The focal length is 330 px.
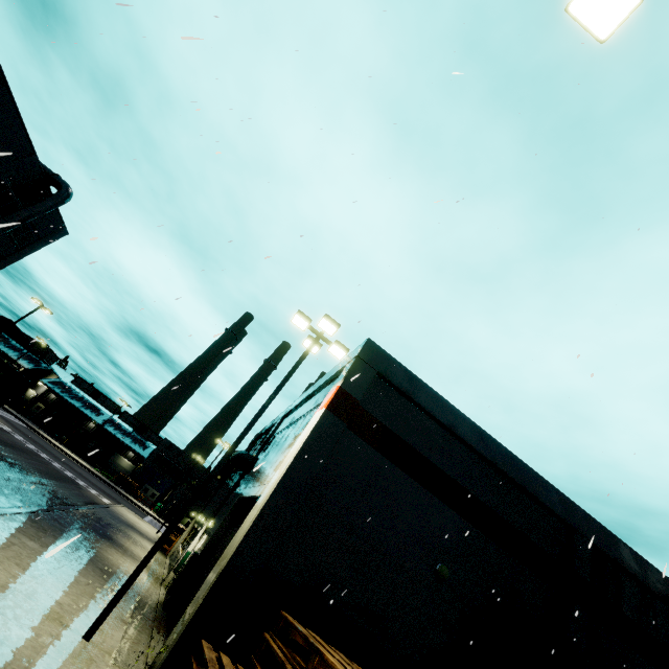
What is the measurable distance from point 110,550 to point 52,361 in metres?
69.0

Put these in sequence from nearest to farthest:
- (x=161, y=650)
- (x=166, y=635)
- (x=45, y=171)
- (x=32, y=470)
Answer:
1. (x=161, y=650)
2. (x=166, y=635)
3. (x=32, y=470)
4. (x=45, y=171)

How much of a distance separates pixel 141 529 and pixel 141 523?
455 cm

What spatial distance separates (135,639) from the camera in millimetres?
9188

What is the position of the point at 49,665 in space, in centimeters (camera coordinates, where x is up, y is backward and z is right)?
(-565, -571, -486)

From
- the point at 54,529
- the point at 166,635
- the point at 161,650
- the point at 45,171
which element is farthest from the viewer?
the point at 45,171

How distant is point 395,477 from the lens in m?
11.4

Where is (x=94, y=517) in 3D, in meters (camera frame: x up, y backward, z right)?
(-10.55, -19.23, -13.79)

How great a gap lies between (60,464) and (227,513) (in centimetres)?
2899

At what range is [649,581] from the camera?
13547mm

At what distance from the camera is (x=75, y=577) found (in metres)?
9.79

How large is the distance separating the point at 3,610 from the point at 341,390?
9036 millimetres

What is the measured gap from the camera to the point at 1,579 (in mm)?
7102

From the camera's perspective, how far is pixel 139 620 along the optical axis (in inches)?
416

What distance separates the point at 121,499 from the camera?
42.8 metres

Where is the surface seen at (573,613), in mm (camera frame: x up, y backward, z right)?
(-9727, -11680, 8340)

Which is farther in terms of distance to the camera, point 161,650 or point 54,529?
point 54,529

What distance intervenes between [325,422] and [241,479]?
33.5 ft

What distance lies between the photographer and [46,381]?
6197 centimetres

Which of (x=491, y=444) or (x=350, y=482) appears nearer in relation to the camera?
(x=350, y=482)

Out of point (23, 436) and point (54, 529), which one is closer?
point (54, 529)

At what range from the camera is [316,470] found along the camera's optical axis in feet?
33.7

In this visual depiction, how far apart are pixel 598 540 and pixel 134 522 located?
107 ft
